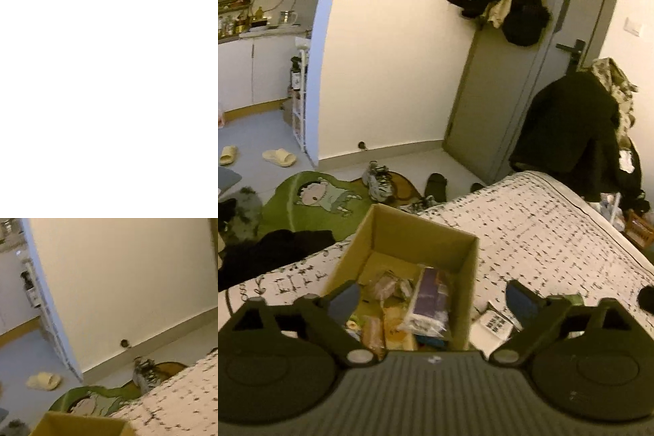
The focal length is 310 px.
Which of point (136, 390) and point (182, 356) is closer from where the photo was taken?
point (136, 390)

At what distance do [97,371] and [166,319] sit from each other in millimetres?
469

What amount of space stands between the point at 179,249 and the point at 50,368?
1014 mm

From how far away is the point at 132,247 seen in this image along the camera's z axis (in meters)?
1.483

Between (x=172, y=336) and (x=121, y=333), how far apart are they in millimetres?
301

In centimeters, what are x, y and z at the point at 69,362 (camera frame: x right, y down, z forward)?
(-22.1, 19.1, 169.3)

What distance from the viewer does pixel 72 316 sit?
147.2 cm

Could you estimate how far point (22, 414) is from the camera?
151.0cm

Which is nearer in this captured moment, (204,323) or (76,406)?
(76,406)

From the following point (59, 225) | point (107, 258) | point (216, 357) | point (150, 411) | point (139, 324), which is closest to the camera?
point (150, 411)

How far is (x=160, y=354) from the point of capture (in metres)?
1.602

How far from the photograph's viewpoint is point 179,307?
5.503 ft

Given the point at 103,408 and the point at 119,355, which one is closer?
the point at 103,408

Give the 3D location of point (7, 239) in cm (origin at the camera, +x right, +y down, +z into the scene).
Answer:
(-95.4, -78.9, 258.8)

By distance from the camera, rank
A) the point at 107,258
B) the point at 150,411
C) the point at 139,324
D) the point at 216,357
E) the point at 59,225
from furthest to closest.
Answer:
1. the point at 139,324
2. the point at 107,258
3. the point at 59,225
4. the point at 216,357
5. the point at 150,411

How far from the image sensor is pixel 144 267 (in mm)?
1539

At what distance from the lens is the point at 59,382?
64.99 inches

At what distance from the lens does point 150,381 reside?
4.140ft

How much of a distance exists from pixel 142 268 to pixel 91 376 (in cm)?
60.0

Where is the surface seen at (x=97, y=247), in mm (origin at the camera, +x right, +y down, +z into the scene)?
(-67, -375, 1427)

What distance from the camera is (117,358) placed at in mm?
1580

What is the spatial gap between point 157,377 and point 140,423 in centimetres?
78.1

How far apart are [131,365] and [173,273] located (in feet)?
1.757
